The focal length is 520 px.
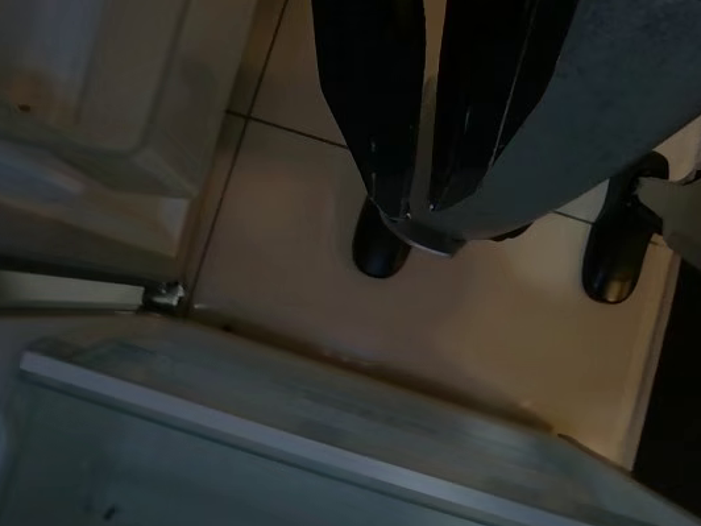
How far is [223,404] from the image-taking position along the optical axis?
32.9 centimetres

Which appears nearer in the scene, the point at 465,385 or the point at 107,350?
the point at 107,350

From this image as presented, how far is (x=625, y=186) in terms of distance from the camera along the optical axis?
2.080 feet

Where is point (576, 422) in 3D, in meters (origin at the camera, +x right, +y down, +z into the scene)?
(0.281, 0.199, 0.630)

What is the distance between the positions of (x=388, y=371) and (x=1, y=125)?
1.613 feet

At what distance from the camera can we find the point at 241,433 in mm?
311

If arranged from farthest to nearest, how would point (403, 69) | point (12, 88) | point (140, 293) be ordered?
point (140, 293) > point (12, 88) > point (403, 69)

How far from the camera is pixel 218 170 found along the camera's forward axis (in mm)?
638

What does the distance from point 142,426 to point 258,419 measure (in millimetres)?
69

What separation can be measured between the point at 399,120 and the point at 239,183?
585mm

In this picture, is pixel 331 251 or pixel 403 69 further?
pixel 331 251

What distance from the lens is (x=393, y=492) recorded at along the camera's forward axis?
31.4cm

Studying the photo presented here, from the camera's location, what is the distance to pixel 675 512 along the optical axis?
1.143 feet

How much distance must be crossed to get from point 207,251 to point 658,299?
56.7 cm

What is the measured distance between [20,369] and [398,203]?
0.997 ft

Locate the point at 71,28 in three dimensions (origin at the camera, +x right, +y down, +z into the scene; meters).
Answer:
(-0.146, -0.123, 0.280)

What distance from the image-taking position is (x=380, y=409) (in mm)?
504

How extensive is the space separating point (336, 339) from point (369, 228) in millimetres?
138

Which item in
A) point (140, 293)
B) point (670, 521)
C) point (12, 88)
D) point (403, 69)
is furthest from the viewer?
point (140, 293)

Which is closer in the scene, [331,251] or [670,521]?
[670,521]

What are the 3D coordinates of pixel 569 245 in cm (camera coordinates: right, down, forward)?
(27.6, -2.2, 64.7)

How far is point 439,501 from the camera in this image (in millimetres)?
315

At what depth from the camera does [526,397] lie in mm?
630
